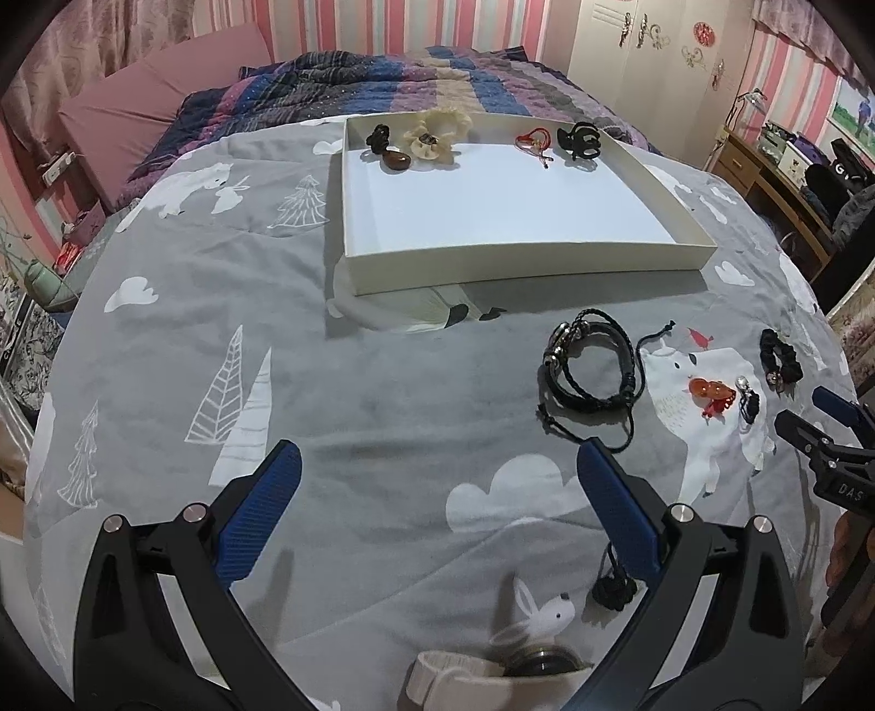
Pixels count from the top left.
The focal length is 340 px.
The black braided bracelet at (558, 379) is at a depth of 7.3 inches.
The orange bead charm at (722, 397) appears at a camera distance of 6.7 inches.
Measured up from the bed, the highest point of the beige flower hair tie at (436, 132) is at 1.4 inches.
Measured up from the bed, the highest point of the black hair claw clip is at 1.7 inches.
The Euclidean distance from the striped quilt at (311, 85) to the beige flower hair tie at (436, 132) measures 55.6 inches.
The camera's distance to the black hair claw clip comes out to 12.6 inches.
